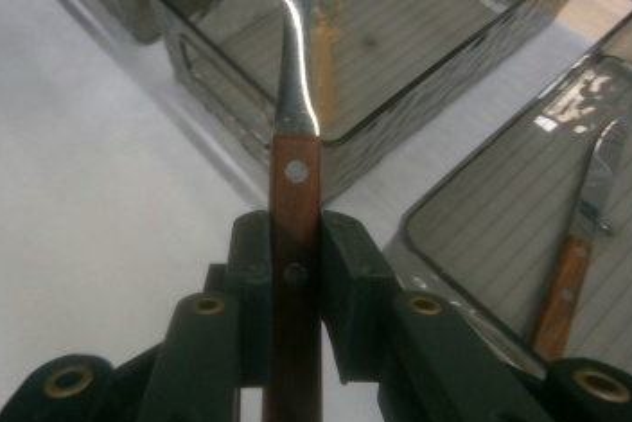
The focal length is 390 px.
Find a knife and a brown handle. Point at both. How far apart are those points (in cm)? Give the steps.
Knife: at (566, 284), depth ≈ 20.8 cm
Brown handle: at (557, 311), depth ≈ 20.4 cm
Difference in the image plane ≈ 1.6 cm
Depth difference = 20.8 - 20.4 = 0.4 cm
Distance = √(difference in the image plane² + depth difference²) = √(1.6² + 0.4²) = 1.6 cm
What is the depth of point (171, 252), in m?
0.232
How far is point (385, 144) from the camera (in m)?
0.226
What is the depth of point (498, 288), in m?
0.218
